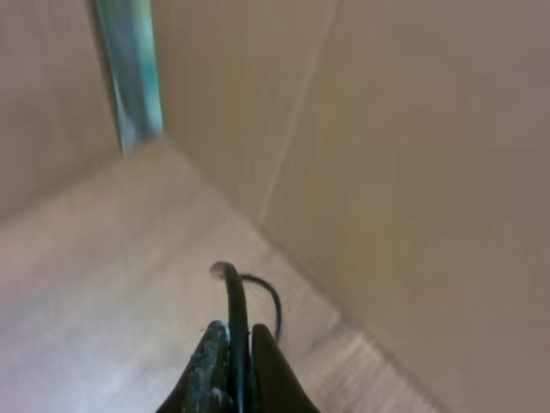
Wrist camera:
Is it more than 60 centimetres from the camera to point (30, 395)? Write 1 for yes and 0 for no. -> 0
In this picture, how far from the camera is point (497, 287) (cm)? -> Around 27.7 centimetres
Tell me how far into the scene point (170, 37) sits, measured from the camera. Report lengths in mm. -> Around 404 millimetres
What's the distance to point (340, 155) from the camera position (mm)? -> Around 314 millimetres
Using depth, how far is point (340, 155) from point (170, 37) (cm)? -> Around 24.2 centimetres
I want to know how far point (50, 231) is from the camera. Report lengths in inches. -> Around 18.2 inches
